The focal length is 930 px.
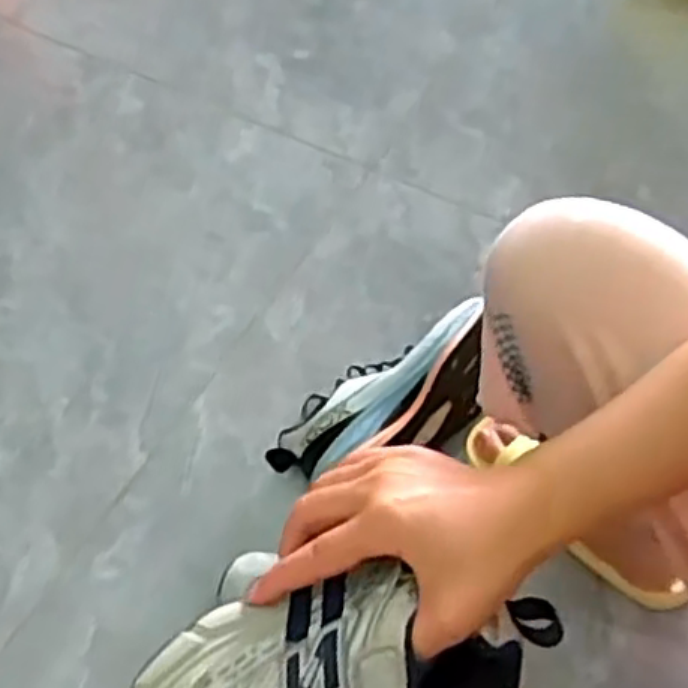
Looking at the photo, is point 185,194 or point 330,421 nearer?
point 330,421

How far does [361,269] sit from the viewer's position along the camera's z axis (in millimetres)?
1045

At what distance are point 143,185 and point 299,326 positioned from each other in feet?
0.977

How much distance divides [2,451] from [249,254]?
0.332 metres

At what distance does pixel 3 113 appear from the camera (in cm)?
120.9

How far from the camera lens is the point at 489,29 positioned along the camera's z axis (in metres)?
1.180

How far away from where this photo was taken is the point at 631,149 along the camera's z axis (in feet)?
3.587

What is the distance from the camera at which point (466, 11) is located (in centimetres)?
117.4

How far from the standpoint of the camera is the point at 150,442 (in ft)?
3.163

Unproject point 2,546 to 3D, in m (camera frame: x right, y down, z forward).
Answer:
(-0.326, 0.193, 0.925)

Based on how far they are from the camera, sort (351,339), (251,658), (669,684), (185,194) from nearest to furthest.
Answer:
(251,658) < (669,684) < (351,339) < (185,194)

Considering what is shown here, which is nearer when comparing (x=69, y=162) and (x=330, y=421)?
(x=330, y=421)

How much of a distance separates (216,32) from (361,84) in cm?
23.0

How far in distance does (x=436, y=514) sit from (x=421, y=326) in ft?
1.887

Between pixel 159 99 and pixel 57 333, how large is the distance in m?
0.364

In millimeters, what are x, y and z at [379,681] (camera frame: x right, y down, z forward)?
(16, 142, 397)

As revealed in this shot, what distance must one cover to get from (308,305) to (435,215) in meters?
0.183

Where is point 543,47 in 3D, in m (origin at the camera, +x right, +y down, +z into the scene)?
(0.258, -0.384, 1.173)

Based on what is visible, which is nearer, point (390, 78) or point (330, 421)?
point (330, 421)

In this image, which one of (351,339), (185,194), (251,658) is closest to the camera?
(251,658)

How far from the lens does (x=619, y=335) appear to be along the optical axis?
45.8 centimetres

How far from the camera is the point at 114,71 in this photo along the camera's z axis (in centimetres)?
124.6

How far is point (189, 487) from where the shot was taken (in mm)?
932
